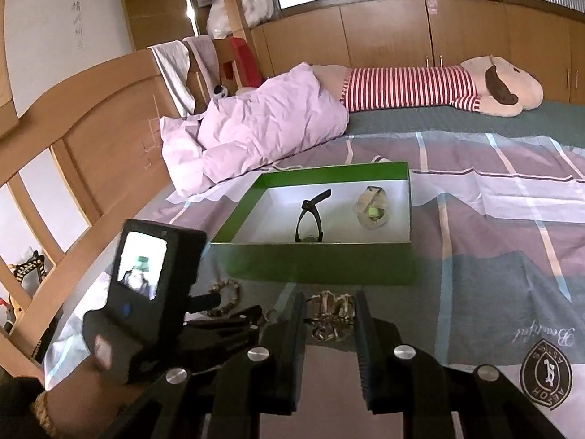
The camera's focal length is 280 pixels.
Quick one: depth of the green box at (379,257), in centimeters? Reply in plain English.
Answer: The distance from the camera to the green box at (379,257) is 31.5 centimeters.
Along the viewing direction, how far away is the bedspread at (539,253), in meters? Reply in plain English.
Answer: From the lens, the bedspread at (539,253) is about 0.319 meters away.
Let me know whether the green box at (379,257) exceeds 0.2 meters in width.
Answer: Yep.
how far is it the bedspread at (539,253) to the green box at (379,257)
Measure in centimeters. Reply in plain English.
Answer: The distance separating the bedspread at (539,253) and the green box at (379,257) is roughly 24.7 centimeters.
